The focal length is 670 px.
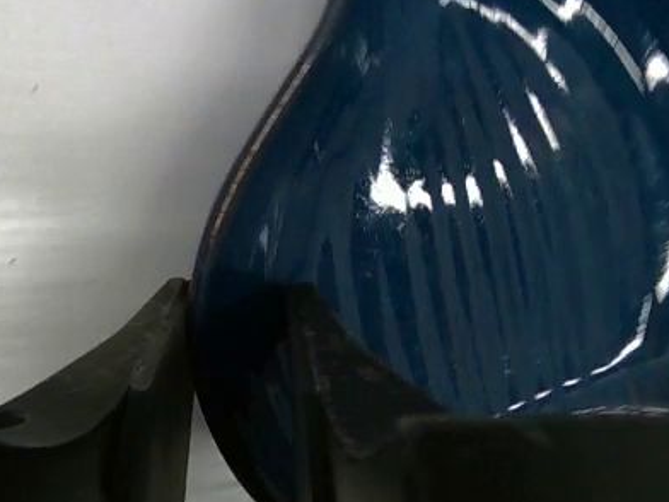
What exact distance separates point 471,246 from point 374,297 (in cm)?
2.7

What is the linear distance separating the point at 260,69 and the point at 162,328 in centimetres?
6.9

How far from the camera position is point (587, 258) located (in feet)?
0.564

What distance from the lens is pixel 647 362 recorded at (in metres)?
0.178

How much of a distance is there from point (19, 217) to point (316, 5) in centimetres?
8.3

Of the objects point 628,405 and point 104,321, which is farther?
point 628,405

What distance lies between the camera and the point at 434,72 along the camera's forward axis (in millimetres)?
154

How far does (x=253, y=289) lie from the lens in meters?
0.141

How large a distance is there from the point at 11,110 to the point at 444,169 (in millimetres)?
98

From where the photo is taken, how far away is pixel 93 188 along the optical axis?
0.142 metres

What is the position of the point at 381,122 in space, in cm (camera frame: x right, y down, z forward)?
(1.0, -2.9, 15.1)

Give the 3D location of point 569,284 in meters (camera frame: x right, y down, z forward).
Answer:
(0.057, 0.008, 0.171)

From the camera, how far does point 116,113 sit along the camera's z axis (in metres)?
0.143

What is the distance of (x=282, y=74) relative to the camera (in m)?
0.154

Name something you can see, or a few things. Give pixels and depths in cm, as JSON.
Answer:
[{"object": "dark blue plate", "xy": [538, 145], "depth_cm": 16.5}]

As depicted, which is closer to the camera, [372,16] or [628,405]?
[372,16]

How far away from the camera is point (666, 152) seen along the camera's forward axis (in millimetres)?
176
